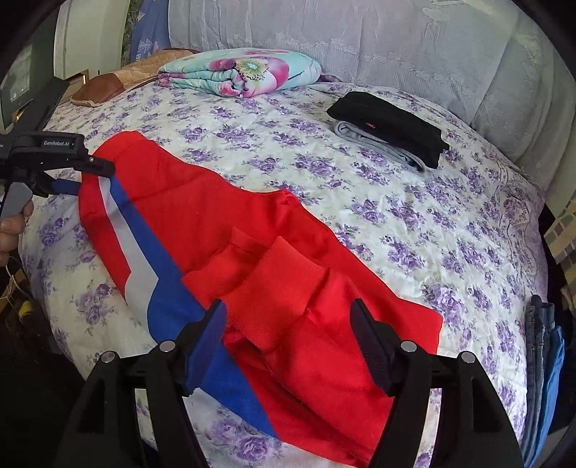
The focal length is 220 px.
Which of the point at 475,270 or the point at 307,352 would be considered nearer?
the point at 307,352

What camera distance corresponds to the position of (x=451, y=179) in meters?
0.483

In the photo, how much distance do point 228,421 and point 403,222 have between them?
315 mm

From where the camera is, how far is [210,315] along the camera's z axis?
93 millimetres

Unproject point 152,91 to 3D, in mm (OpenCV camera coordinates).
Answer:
(-424, -478, 462)

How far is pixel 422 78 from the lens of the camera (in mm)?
477

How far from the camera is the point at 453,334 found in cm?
18.9

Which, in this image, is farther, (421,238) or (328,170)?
(328,170)

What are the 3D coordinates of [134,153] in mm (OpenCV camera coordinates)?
(-193, -115, 209)

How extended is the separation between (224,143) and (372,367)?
1.208 ft

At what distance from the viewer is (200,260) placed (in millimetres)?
181

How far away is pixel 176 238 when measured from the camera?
0.187 metres

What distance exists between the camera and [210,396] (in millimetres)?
119

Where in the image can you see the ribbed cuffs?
(281, 288)

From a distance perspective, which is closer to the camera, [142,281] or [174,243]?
[142,281]

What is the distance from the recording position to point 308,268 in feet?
0.558

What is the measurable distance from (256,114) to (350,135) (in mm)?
215

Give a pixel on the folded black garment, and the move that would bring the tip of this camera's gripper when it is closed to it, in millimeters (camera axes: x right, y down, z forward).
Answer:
[392,126], offset (222, -294, 262)

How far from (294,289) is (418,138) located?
44.6 cm
